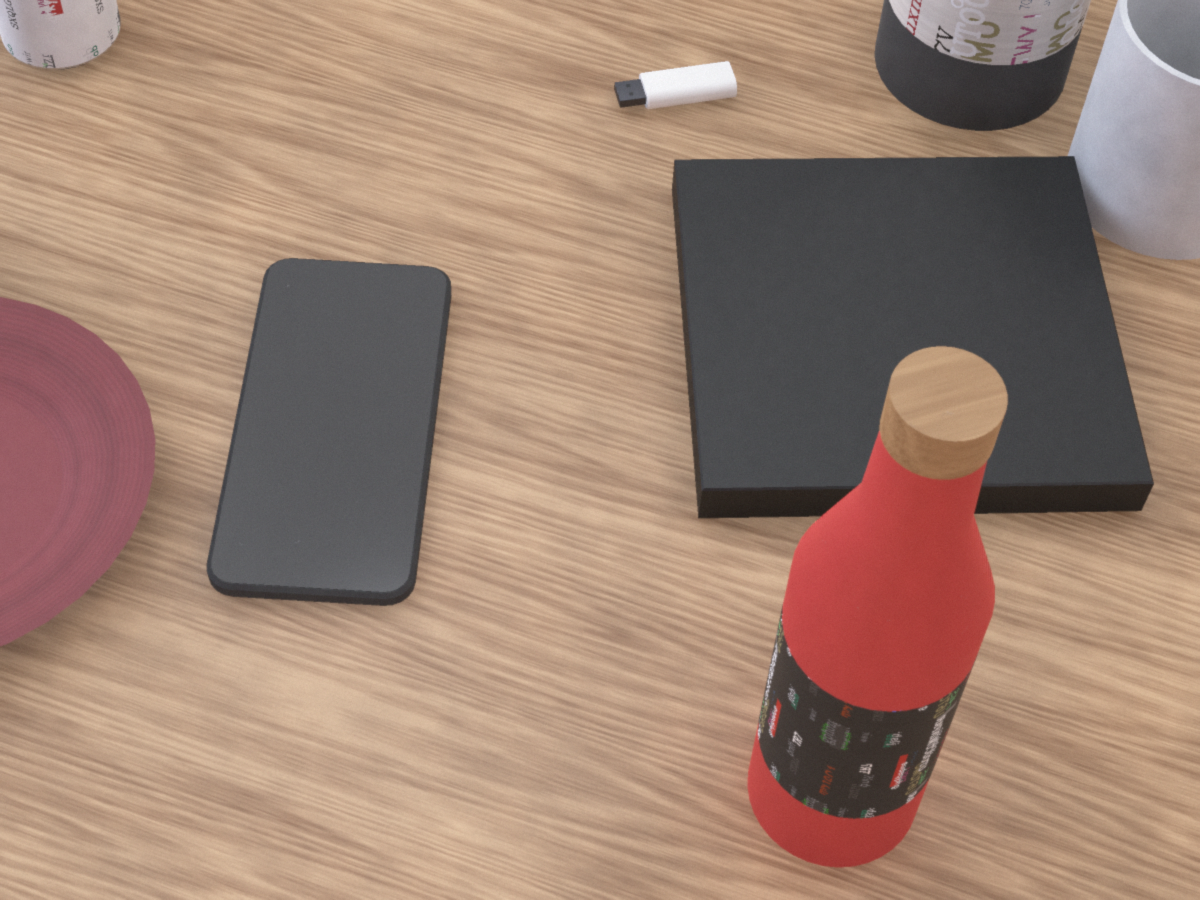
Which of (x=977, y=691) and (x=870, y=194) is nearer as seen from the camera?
(x=977, y=691)

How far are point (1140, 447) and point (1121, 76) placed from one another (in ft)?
0.498

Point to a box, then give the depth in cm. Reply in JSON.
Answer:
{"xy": [881, 289], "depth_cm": 78.8}

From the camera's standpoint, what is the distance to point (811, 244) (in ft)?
2.626

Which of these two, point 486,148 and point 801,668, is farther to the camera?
point 486,148

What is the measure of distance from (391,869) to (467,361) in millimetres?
218

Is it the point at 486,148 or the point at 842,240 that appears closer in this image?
the point at 842,240

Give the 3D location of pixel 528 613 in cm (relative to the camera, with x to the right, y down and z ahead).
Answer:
(-2.6, 6.0, 72.0)

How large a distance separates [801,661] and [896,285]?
25.6 centimetres

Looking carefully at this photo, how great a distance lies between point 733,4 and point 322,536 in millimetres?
345

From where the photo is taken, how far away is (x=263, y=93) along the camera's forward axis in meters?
0.869

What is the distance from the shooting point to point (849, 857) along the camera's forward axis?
2.164 feet

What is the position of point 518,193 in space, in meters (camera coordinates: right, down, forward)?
(-0.035, -0.110, 0.839)

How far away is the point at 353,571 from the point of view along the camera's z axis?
719 mm

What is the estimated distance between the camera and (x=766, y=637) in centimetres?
71.7

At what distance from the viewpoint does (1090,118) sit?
81.4 centimetres

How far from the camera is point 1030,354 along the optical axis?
0.771m

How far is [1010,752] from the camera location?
0.693 m

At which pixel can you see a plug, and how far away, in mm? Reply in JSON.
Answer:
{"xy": [678, 86], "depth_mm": 865}
